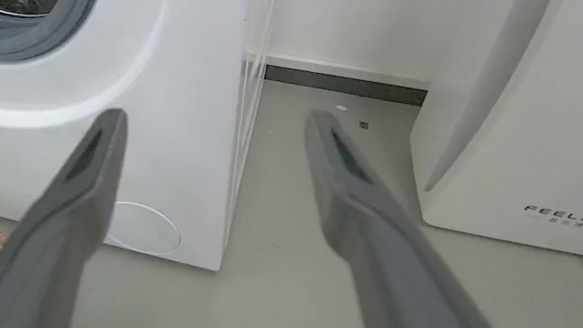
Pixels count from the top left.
### How far into the scene is the spot at pixel 156,5, counting from the camera, in mm?
375

### How far into the scene is the spot at pixel 10,141, counting from the camera, in mm?
498

### How far into the scene is the spot at pixel 222,13, counting from the camera, in mm?
357

### How far into the scene is the spot at pixel 207,287, counting from the camera, in mm?
658

